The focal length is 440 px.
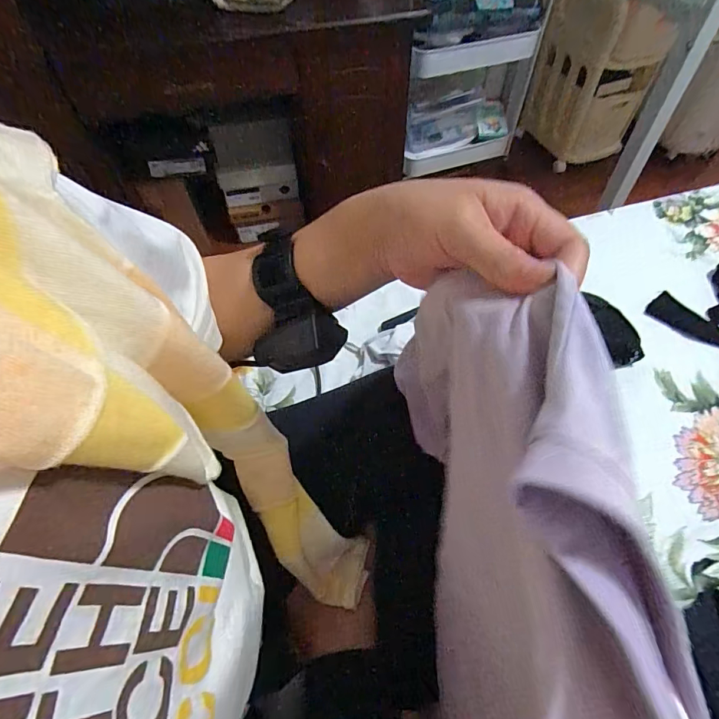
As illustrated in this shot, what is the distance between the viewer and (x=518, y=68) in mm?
1400

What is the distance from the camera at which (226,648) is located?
0.29 metres

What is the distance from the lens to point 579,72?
139.0 centimetres

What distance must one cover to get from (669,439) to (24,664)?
0.66 metres

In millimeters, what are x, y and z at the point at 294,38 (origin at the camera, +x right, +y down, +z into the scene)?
(-143, -739, 1014)

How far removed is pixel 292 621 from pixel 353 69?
1.26m

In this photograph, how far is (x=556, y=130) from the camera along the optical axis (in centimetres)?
158.5

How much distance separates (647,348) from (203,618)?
644mm

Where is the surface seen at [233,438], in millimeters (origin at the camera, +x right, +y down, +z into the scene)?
(-103, 65, 377)

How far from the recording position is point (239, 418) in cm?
33.5

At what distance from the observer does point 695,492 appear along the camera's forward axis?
1.704ft

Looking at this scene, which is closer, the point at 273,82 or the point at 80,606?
the point at 80,606

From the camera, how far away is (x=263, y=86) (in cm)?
116.5

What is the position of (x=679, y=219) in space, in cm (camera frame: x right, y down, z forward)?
(57.8, -25.2, 75.2)

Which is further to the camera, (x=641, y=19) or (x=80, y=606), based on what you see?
(x=641, y=19)

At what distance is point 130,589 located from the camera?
20.2cm

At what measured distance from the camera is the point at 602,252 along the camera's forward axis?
2.296 ft

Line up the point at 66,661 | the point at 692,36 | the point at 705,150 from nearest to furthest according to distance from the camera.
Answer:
the point at 66,661 < the point at 692,36 < the point at 705,150

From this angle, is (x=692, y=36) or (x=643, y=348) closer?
(x=643, y=348)

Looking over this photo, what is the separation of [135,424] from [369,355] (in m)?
0.44

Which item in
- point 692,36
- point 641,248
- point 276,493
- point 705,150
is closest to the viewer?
point 276,493

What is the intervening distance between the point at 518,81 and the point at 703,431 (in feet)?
4.49

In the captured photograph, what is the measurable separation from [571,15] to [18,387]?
5.428ft
